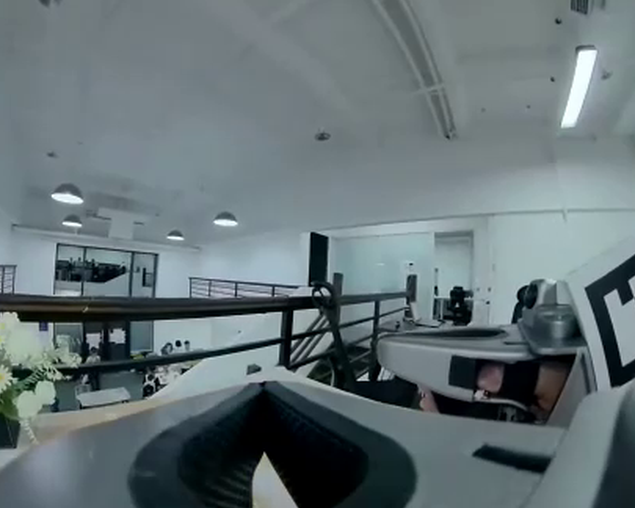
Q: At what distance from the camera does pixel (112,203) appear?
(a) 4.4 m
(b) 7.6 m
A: (a)
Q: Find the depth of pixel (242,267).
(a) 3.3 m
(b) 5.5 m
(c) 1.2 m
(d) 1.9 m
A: (b)
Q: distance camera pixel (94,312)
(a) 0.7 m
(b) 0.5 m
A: (b)
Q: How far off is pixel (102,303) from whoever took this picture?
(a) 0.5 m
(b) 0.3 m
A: (a)
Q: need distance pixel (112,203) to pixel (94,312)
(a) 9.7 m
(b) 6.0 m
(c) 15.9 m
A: (b)
